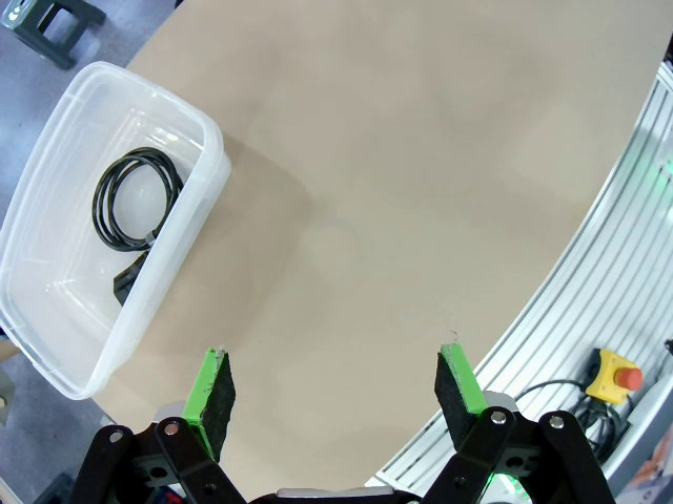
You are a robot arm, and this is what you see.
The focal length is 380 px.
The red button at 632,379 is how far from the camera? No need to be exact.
About 44 centimetres from the camera.
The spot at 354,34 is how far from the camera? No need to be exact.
About 41 centimetres from the camera.
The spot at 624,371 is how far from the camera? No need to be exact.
About 47 centimetres from the camera.
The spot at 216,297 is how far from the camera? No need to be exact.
About 43 centimetres from the camera.
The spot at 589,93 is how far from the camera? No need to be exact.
About 39 centimetres from the camera.
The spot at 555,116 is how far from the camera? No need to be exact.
About 40 centimetres from the camera.
